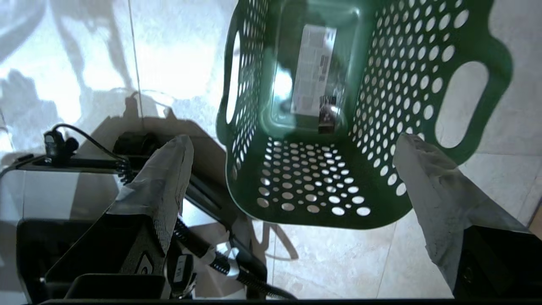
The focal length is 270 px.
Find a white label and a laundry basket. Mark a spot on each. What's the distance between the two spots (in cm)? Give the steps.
White label: at (319, 35), depth ≈ 59.0 cm
Laundry basket: at (369, 54), depth ≈ 57.2 cm
Difference in the image plane ≈ 11.4 cm
Depth difference = 59.0 - 57.2 = 1.8 cm
Total distance = √(difference in the image plane² + depth difference²) = √(11.4² + 1.8²) = 11.5 cm
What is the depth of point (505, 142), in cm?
67.1
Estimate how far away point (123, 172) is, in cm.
41.8
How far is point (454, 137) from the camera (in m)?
0.665
